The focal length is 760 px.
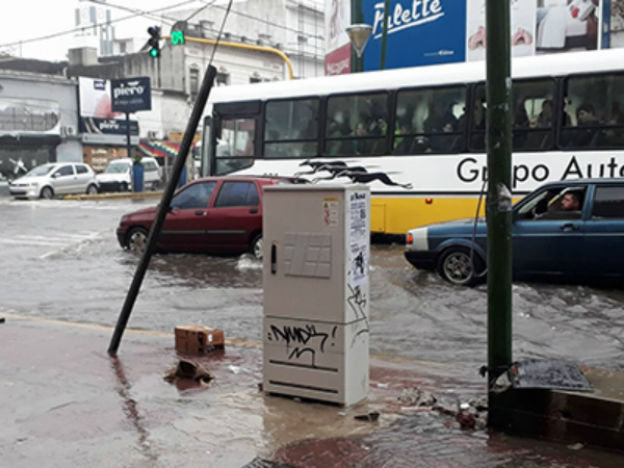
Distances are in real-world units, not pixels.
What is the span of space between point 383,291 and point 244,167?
23.6 feet

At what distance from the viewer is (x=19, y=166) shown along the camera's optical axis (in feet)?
144

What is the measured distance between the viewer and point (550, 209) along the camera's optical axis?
34.8ft

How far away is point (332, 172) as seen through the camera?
16.0 metres

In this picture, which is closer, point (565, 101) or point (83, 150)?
point (565, 101)

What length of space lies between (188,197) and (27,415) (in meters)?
9.32

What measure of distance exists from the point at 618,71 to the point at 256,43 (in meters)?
49.5

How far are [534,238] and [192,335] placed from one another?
17.8 ft

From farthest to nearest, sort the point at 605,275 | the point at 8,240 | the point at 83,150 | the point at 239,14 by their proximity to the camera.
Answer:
the point at 239,14 > the point at 83,150 > the point at 8,240 > the point at 605,275

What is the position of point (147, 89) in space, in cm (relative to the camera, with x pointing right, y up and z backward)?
(-944, 825, -4315)

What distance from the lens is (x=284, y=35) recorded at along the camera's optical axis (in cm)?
6224

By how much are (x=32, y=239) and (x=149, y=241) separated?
12.6 meters

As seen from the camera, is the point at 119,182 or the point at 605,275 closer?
the point at 605,275

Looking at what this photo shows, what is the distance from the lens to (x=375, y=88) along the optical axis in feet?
51.0

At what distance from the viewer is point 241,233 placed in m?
13.7

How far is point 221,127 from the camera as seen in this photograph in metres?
17.4

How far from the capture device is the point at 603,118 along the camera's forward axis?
13.4 meters

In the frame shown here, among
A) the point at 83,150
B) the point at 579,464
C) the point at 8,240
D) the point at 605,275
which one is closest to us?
the point at 579,464

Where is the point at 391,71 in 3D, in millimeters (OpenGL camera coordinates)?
(1611, 3304, -15460)

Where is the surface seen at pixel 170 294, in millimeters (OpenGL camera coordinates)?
(-2005, -859, -10650)

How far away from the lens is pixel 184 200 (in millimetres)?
14381

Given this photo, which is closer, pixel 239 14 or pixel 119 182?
pixel 119 182

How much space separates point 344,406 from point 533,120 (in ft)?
33.0
